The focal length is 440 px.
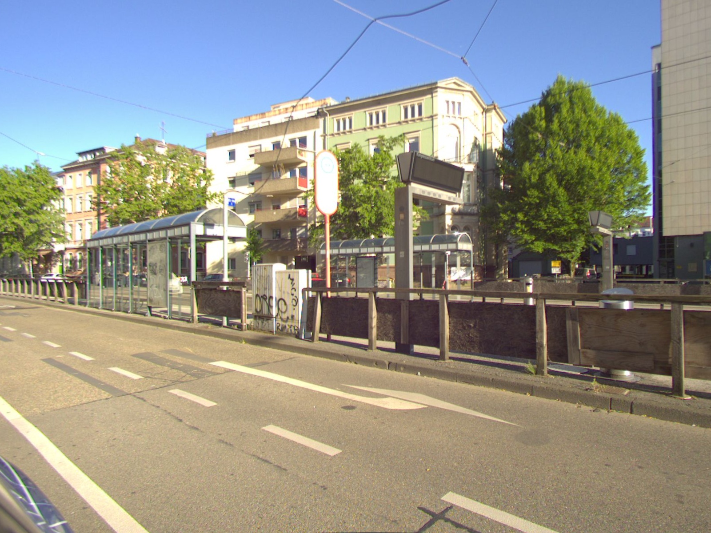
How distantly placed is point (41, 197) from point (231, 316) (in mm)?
58189

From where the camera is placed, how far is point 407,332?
6.95m

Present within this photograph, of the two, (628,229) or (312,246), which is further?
(312,246)

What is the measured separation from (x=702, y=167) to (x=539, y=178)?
42.3 ft

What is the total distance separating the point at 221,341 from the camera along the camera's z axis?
941cm

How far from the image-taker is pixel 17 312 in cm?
1765

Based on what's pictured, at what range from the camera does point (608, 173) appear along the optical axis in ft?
91.9

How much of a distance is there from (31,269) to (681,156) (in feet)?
265

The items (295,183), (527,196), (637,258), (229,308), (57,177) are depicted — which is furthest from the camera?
(57,177)

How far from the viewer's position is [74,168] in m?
60.6

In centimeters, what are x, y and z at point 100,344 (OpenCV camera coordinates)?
(-528, 156, 944)

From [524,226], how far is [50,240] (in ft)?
195

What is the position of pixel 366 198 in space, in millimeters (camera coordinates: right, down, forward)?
(829, -4648, 31196)

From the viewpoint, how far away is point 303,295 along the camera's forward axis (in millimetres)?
8810

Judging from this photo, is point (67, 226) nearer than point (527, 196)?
No

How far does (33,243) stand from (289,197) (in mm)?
36969

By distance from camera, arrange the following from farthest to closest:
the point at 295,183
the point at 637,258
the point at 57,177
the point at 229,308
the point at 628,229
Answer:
the point at 57,177 > the point at 637,258 > the point at 295,183 > the point at 628,229 > the point at 229,308

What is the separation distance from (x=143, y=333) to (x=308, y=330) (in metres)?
4.84

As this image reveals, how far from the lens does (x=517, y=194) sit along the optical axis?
3061cm

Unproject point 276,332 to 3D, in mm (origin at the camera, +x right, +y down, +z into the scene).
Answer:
(-1635, 1320, 9256)

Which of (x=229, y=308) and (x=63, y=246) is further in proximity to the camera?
(x=63, y=246)

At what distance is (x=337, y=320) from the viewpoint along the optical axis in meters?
8.11

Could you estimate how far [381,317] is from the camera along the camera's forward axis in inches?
289
